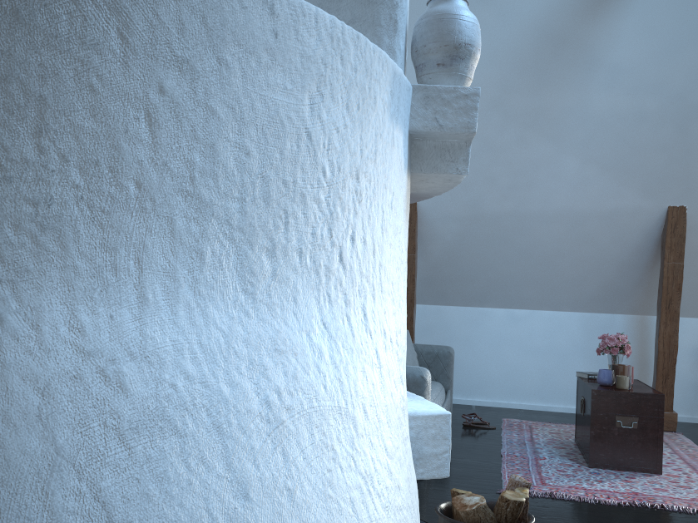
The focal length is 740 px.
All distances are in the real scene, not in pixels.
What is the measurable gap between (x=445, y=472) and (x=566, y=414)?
4.98m

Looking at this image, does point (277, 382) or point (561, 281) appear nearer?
point (277, 382)

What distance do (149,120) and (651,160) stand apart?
5510 mm

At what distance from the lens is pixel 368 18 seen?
206 centimetres

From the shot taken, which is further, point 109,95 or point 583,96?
point 583,96

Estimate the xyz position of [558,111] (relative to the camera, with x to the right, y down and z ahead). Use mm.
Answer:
(1639, -1179, 5865)

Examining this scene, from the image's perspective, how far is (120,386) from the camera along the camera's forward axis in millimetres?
1095

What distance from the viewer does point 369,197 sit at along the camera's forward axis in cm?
173

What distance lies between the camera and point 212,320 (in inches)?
49.8

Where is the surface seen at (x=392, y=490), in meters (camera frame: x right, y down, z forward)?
(0.09, 0.48, 1.55)

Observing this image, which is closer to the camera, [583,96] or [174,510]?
[174,510]

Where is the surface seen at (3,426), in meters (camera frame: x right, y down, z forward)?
(-0.47, 0.22, 0.98)

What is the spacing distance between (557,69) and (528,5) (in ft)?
1.80

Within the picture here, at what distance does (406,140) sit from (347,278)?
569 mm

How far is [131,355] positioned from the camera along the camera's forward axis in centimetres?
113

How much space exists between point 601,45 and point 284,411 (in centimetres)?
500

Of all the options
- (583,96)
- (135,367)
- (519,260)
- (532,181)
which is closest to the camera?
(135,367)

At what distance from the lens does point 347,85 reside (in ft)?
5.30

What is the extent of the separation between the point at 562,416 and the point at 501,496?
15.2 feet

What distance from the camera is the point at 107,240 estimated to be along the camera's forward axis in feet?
3.87

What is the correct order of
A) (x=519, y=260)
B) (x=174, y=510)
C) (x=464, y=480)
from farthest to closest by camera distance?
(x=519, y=260) > (x=464, y=480) > (x=174, y=510)

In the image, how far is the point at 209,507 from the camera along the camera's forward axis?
3.52ft

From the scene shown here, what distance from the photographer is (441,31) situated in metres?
2.09
